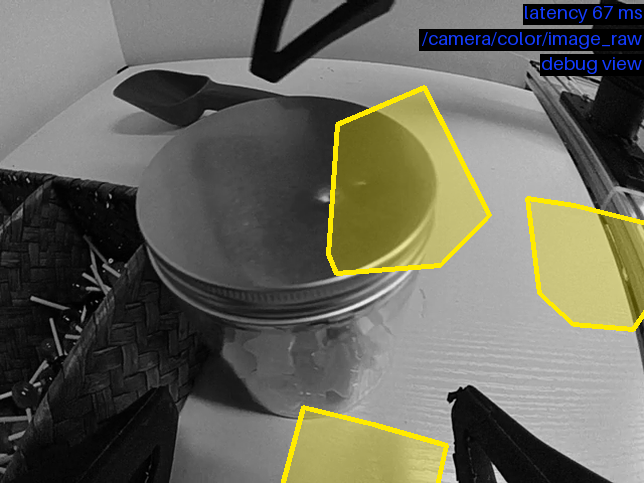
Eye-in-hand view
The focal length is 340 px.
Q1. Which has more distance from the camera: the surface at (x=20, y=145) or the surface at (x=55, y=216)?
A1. surface at (x=20, y=145)

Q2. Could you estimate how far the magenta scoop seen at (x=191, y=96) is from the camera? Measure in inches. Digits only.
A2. 13

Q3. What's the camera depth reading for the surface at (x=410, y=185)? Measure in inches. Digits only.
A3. 3

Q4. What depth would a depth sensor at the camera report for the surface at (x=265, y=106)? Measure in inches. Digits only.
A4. 4

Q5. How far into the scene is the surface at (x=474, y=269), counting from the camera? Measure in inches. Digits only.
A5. 7

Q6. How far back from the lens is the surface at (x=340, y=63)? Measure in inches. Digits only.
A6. 17

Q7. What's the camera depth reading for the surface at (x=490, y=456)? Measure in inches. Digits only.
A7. 3

